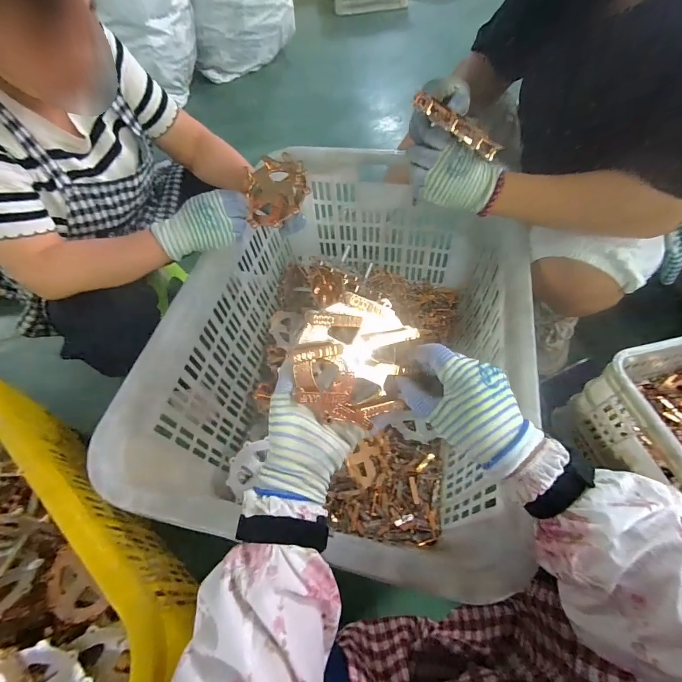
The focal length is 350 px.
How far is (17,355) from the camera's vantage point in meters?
1.111

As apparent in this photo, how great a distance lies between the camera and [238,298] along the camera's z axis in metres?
0.777

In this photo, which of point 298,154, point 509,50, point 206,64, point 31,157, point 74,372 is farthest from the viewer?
point 206,64

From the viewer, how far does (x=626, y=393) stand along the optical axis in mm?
596

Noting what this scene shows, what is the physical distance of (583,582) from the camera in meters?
0.275

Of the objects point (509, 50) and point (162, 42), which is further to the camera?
point (162, 42)

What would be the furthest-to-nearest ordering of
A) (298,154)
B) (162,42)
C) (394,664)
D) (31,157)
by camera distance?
(162,42) → (298,154) → (31,157) → (394,664)

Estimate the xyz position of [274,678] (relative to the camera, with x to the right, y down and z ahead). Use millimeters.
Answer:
(-48, 241, 250)

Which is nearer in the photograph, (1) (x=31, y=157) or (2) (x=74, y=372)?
(1) (x=31, y=157)

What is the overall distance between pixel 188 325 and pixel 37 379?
0.864 metres

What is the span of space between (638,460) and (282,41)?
7.536 ft

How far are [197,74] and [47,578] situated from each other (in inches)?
86.12

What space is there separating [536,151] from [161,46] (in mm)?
1574

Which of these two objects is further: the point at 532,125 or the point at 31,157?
the point at 532,125

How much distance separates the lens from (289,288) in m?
0.978

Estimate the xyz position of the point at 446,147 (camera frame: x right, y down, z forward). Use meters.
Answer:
(0.142, -0.262, 0.473)

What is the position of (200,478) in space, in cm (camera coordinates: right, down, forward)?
(-28.0, 27.4, 69.8)

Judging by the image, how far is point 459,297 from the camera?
1.029m

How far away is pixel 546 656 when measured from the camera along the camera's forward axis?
366mm

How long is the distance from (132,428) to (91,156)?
465 mm

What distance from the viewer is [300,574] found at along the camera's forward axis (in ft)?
0.947

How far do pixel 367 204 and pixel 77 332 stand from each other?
2.265 feet

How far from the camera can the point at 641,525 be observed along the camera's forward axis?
28.4 cm
